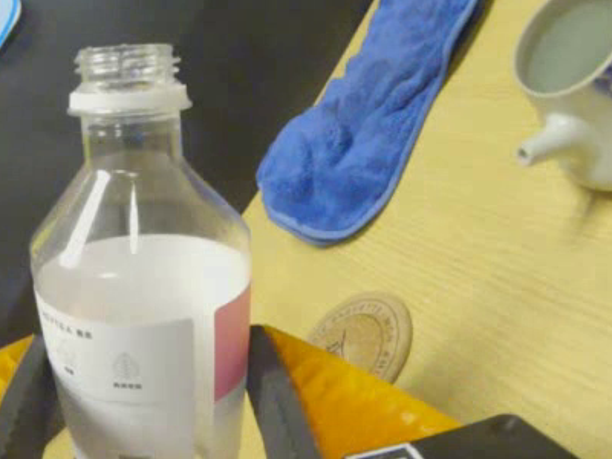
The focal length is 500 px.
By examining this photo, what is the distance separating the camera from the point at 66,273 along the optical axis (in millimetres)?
104

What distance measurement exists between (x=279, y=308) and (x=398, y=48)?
11.35 inches

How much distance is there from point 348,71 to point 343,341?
0.32m

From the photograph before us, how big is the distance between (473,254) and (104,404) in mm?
222

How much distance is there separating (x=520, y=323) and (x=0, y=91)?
22.10 inches

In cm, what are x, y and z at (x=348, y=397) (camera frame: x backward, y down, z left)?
(-11.4, 4.6, -1.3)

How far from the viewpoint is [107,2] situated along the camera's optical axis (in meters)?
0.47

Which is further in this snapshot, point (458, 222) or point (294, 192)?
point (294, 192)

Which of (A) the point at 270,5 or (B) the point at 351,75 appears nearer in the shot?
(B) the point at 351,75

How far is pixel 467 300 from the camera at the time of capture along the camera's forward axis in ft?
0.86

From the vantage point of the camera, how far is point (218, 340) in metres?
0.12

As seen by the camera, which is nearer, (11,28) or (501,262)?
(501,262)

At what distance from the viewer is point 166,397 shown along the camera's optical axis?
0.11 m

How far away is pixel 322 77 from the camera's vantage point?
0.61 meters

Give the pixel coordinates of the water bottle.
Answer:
(147,289)

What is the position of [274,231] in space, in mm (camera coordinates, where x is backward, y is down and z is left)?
(-512, 3, 32)

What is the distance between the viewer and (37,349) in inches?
4.74

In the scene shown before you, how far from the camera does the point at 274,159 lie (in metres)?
0.47
